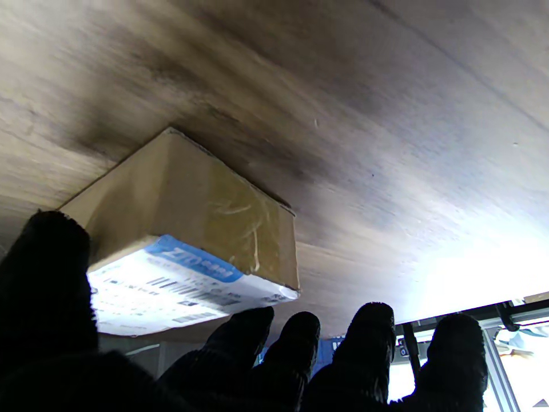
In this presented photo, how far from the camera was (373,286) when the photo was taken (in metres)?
0.28

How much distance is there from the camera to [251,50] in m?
0.09

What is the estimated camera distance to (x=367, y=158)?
0.13 metres

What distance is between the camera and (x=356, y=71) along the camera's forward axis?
9.5 centimetres

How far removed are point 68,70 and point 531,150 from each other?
17.2cm

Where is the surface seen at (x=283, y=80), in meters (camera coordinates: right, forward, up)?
(0.003, 0.097, 0.038)

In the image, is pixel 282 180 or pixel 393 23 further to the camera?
pixel 282 180

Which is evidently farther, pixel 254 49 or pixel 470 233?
pixel 470 233

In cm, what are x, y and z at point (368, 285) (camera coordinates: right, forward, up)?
(8.4, 28.1, -7.1)

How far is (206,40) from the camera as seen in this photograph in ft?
0.28

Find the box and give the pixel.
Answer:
[189, 229]

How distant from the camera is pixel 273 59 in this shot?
0.296 feet

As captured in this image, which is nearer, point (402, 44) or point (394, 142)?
point (402, 44)

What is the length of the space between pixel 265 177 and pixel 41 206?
11.0 cm

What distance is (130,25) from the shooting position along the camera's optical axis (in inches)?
3.14

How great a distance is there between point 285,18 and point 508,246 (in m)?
0.23

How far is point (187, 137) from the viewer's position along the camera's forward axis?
0.11 metres

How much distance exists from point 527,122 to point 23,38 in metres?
0.16
